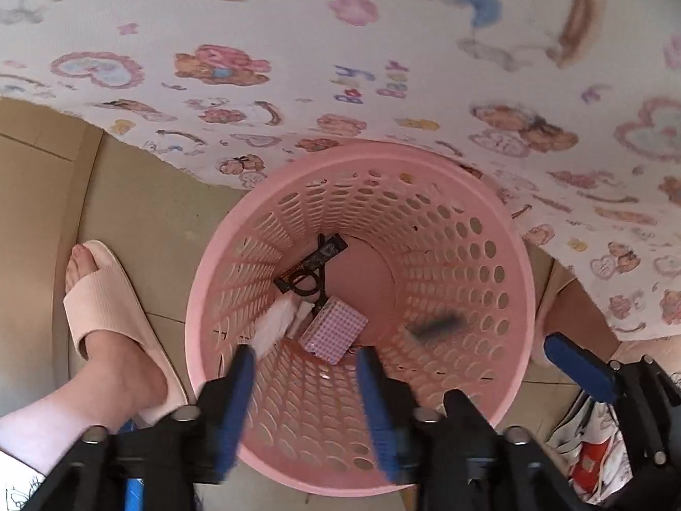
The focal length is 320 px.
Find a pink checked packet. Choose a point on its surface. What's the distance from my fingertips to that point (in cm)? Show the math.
Where the fingertips would meet: pixel (302, 354), depth: about 13.1 cm
Pink checked packet: pixel (335, 330), depth: about 36.7 cm
Forward = object depth - fingertip depth = 36.7 - 13.1 = 23.6 cm
Right of the fingertips: about 3.9 cm
Down from the fingertips: about 3.4 cm
Straight-line distance = sqrt(forward^2 + right^2 + down^2) = sqrt(23.6^2 + 3.9^2 + 3.4^2) = 24.2 cm
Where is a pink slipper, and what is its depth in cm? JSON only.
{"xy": [109, 309], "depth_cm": 32.6}
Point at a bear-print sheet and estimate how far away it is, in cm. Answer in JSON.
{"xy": [305, 31], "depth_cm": 5.6}
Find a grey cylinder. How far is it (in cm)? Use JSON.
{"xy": [434, 325], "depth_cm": 30.9}
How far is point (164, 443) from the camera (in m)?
0.064
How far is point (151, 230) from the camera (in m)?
0.377
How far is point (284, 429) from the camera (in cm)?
23.2
